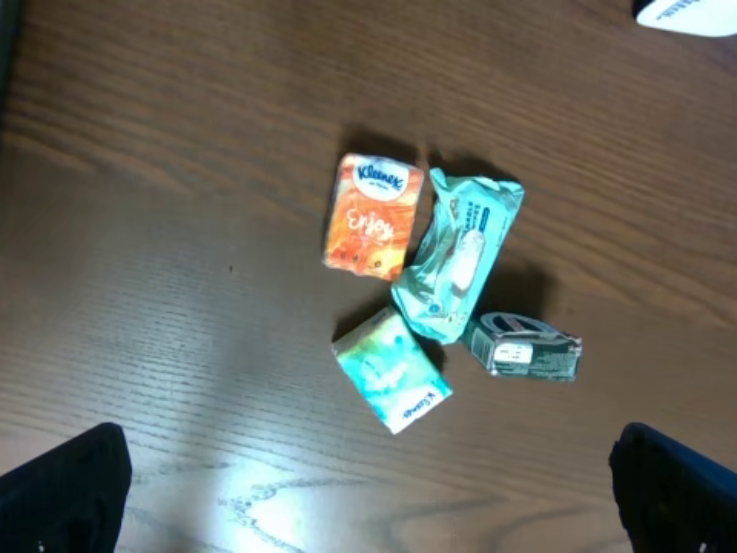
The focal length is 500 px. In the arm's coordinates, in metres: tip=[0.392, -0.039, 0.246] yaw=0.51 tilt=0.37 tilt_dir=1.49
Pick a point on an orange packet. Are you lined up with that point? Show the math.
Orange packet: pixel (378, 183)
Going straight down, the gripper lands at: (285, 270)
Error right in the picture ≈ 0.057 m
Error up in the picture ≈ 0.059 m
Picture right, in the arm's axes = (cos(yaw), sin(yaw)) = (cos(0.51), sin(0.51)) = (0.873, 0.488)
Picture up, in the arm's axes = (-sin(yaw), cos(yaw)) = (-0.488, 0.873)
Move = error right × picture right + error up × picture up = 0.057 × (0.873, 0.488) + 0.059 × (-0.488, 0.873) = (0.021, 0.079) m
Target = tip + move = (0.392, -0.039) + (0.021, 0.079) = (0.413, 0.040) m
Length of the move = √(0.021² + 0.079²) = 0.082 m
Lined up (within 0.02 m)? 0.082 ≥ 0.02, so no
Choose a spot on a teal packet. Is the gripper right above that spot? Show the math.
Teal packet: pixel (439, 284)
Going straight down, the gripper lands at: (285, 270)
Error right in the picture ≈ 0.099 m
Error up in the picture ≈ -0.006 m
Picture right, in the arm's axes = (cos(yaw), sin(yaw)) = (cos(0.51), sin(0.51)) = (0.873, 0.488)
Picture up, in the arm's axes = (-sin(yaw), cos(yaw)) = (-0.488, 0.873)
Move = error right × picture right + error up × picture up = 0.099 × (0.873, 0.488) + (-0.006) × (-0.488, 0.873) = (0.089, 0.043) m
Target = tip + move = (0.392, -0.039) + (0.089, 0.043) = (0.481, 0.004) m
Length of the move = √(0.089² + 0.043²) = 0.099 m
Lined up (within 0.02 m)? 0.099 ≥ 0.02, so no
